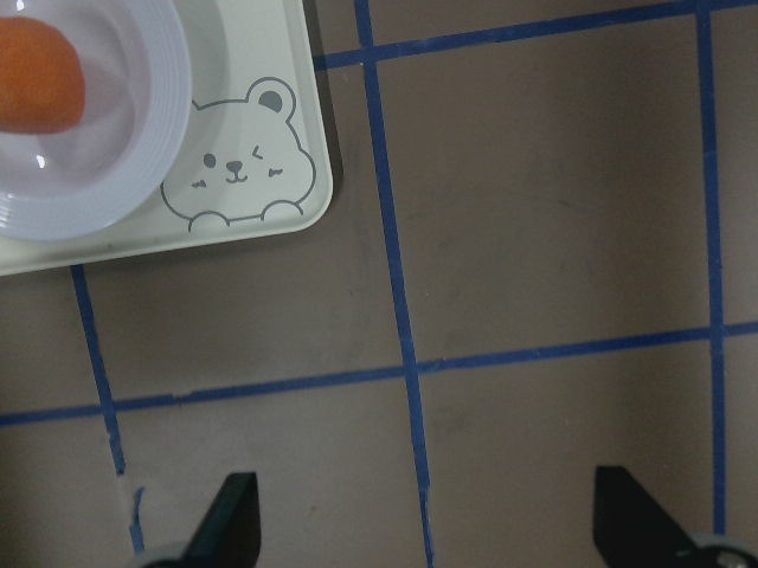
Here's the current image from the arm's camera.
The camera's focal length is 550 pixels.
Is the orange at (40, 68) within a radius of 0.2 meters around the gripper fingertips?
no
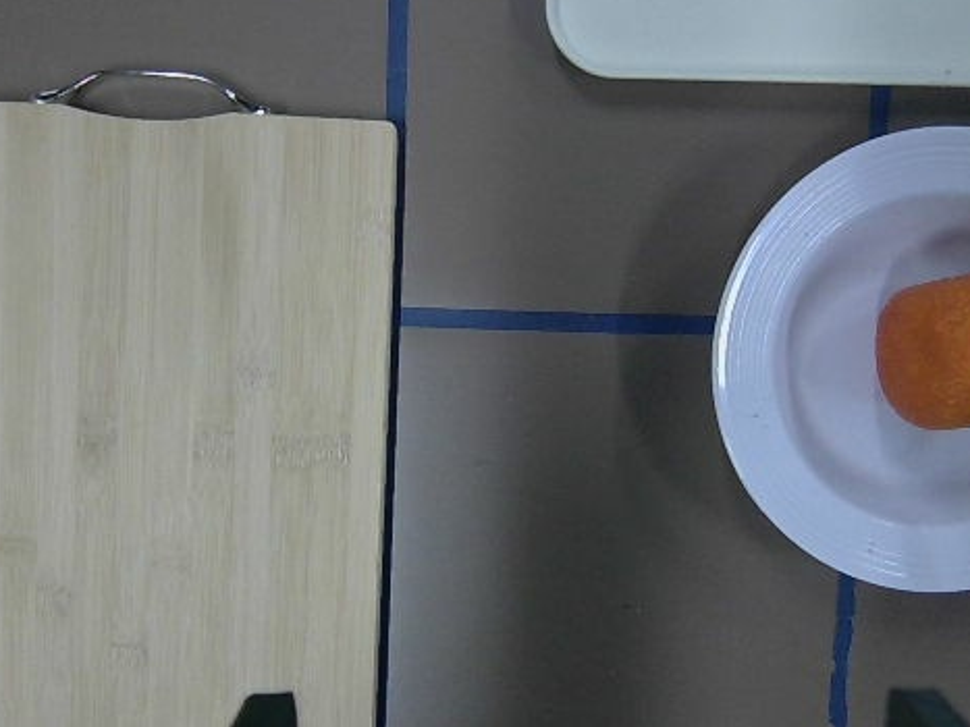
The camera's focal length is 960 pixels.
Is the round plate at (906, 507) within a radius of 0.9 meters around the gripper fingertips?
yes
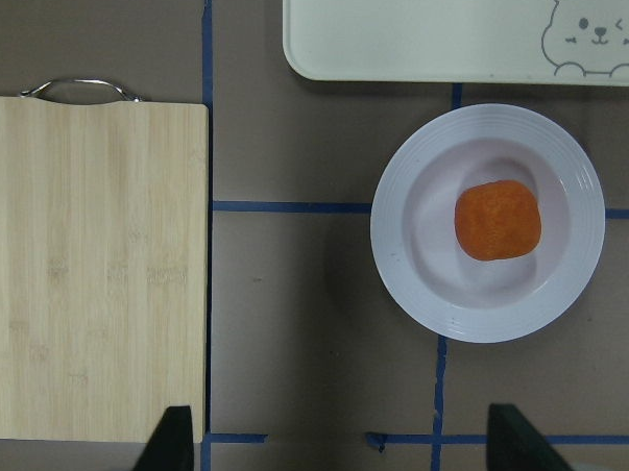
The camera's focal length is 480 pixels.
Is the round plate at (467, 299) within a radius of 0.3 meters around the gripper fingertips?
no
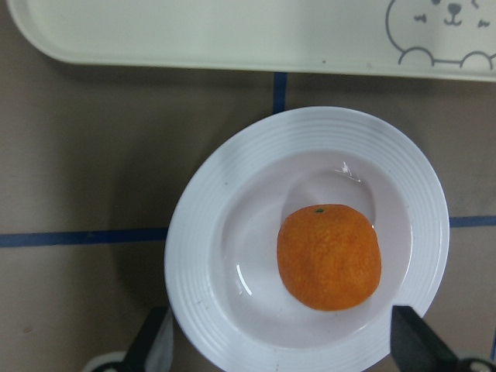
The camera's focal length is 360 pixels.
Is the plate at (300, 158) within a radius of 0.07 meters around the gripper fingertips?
no
